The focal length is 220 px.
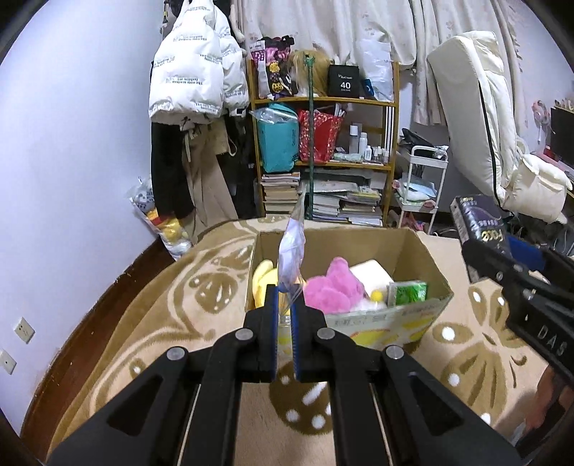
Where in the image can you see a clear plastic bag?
(292,247)

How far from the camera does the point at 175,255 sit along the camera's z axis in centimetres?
114.7

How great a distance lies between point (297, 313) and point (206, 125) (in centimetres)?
106.6

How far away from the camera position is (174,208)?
964 mm

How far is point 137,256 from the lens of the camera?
3.397 ft

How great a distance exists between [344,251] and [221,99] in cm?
71.9

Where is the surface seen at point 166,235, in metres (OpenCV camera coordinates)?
(-0.618, 0.008, 1.047)

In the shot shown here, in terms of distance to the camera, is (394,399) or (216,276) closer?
(394,399)

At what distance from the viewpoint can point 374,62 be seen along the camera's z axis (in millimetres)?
732

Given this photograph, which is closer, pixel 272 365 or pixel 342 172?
pixel 272 365

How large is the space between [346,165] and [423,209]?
43.6 cm

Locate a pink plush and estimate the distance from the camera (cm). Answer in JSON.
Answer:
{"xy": [334, 286], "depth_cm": 24.9}

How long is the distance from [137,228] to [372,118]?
4.773 ft

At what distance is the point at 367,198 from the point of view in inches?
43.57

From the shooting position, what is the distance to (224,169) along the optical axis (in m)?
1.099

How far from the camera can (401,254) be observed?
0.336m

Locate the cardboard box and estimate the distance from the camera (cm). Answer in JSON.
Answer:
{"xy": [412, 312], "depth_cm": 20.3}

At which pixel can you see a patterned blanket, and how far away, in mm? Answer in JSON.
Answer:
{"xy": [201, 286], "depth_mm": 400}

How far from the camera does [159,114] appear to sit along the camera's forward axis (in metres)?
0.571

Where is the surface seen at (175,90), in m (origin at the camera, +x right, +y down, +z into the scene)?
(-0.358, -0.474, 0.553)

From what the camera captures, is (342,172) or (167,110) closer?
(167,110)
